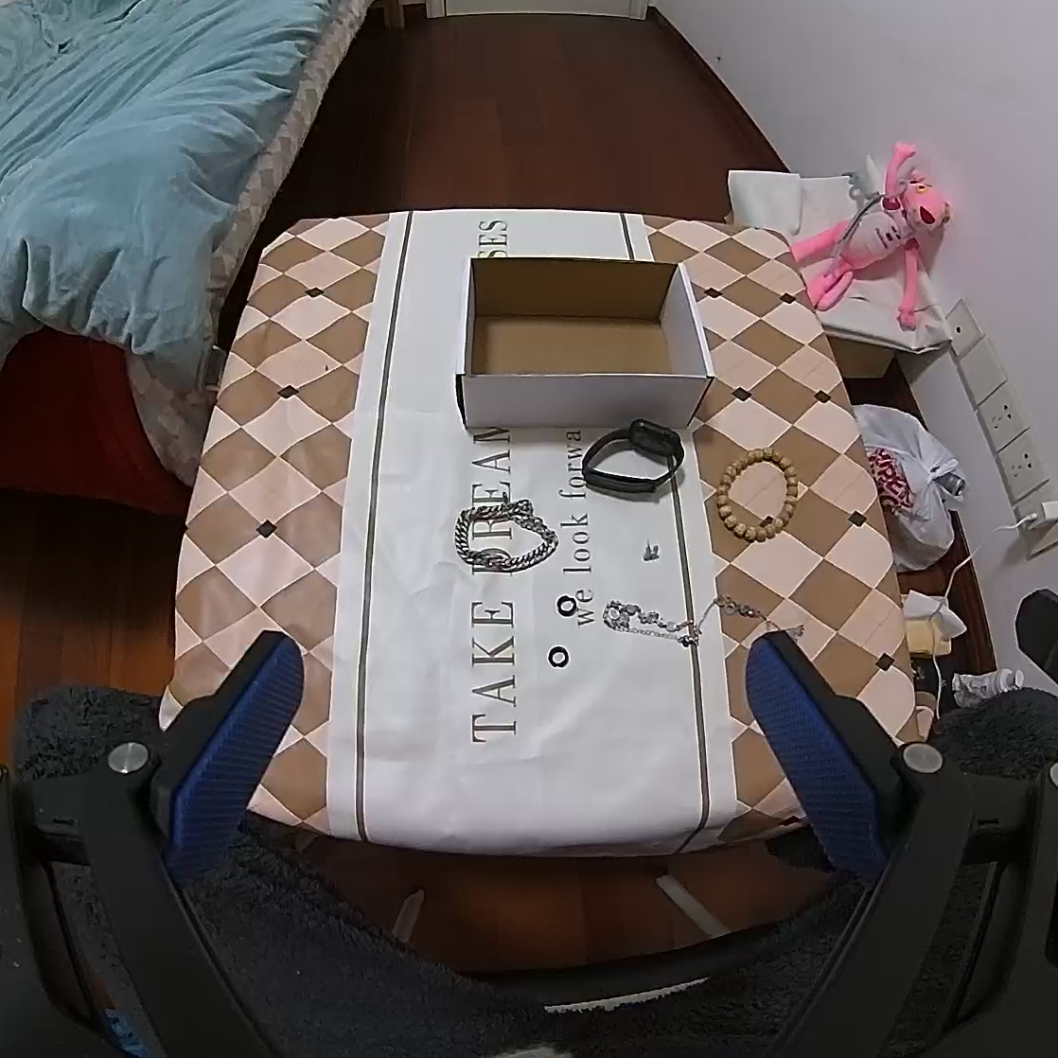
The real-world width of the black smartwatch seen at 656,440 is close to 5.4 cm.
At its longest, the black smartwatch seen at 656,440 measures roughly 7.8 cm.
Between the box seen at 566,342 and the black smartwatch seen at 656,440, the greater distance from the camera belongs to the box.
